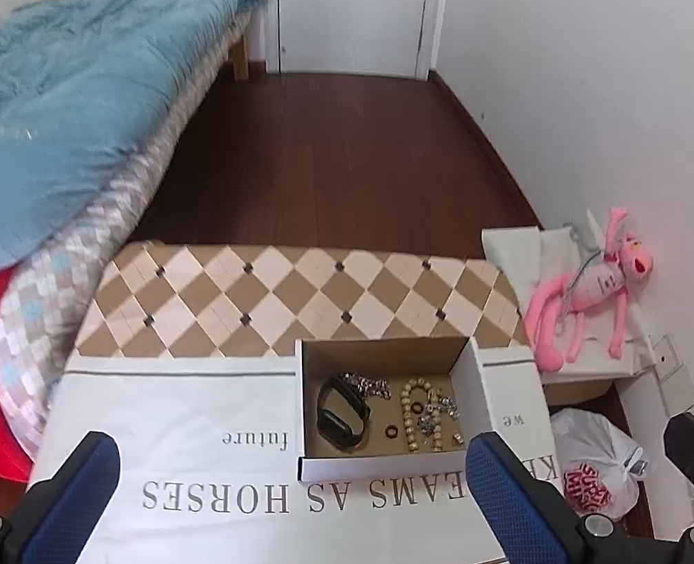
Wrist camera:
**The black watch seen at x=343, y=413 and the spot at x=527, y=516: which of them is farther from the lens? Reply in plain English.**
Probably the black watch seen at x=343, y=413.

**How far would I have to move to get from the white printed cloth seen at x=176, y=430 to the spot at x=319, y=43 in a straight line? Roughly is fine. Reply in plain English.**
About 231 cm apart.

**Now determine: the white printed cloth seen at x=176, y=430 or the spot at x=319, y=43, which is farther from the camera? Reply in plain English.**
The spot at x=319, y=43.

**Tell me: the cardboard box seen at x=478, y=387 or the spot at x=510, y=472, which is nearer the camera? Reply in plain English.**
The closer one is the spot at x=510, y=472.

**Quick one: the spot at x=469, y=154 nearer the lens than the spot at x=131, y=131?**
no

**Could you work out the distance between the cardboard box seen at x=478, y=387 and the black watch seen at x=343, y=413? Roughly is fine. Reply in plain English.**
roughly 14 cm

